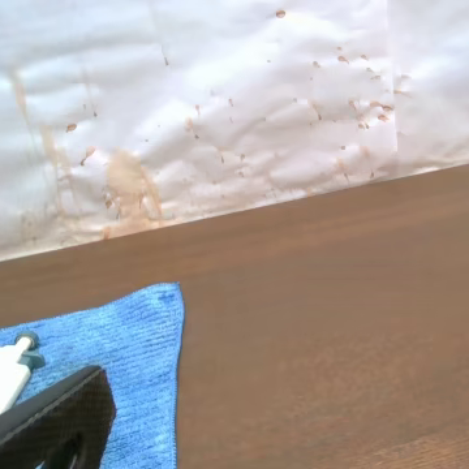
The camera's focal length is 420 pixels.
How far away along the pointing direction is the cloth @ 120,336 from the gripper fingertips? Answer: Around 22.9 centimetres forward.
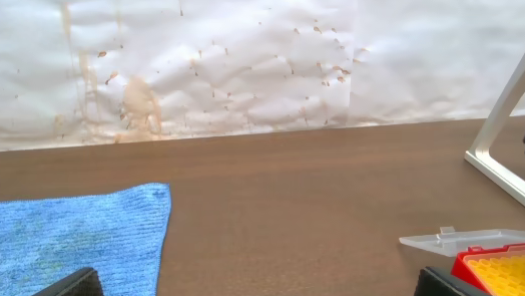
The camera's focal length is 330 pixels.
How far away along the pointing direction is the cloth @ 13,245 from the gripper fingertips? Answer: Around 19.5 centimetres forward.
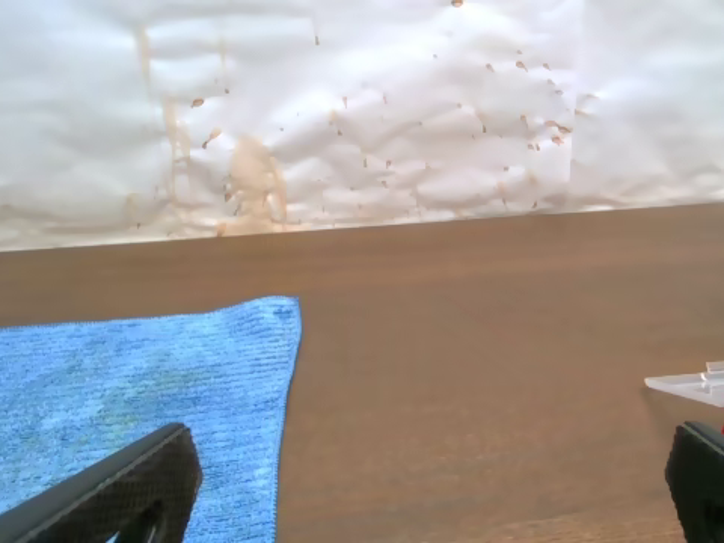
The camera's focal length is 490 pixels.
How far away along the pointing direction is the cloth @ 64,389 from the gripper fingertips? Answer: Around 19.5 centimetres forward.
